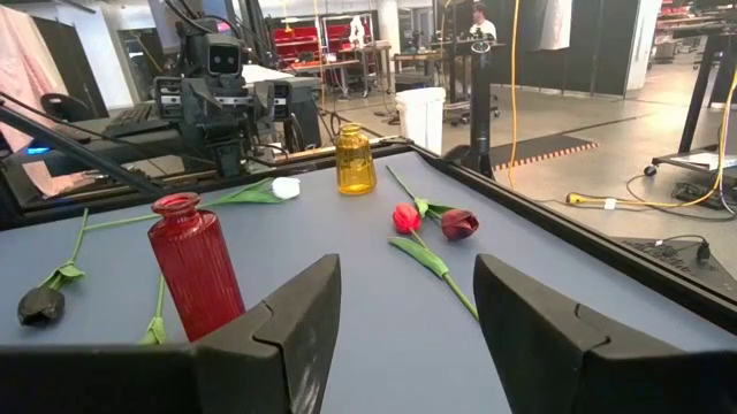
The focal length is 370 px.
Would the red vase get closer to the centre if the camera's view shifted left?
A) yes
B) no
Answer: A) yes
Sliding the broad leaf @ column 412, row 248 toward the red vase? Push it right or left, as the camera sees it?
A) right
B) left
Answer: B) left
